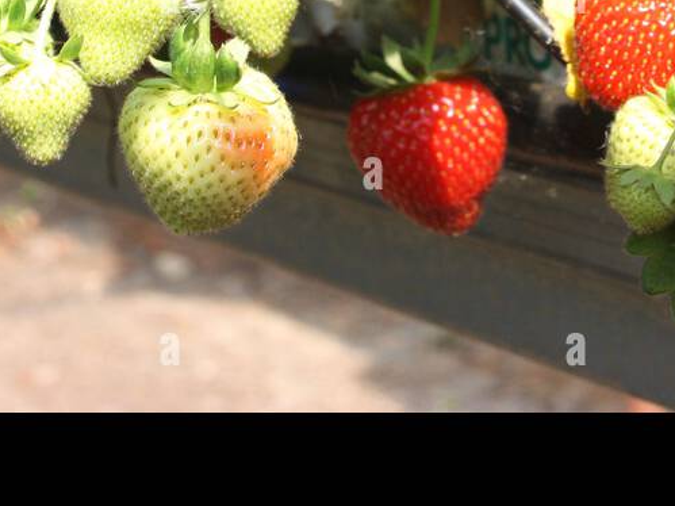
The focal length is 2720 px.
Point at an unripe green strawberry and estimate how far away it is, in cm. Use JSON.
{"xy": [206, 148], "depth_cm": 57.2}
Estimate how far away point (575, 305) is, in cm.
75.4
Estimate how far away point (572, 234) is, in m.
0.73
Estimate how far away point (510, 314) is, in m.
0.78
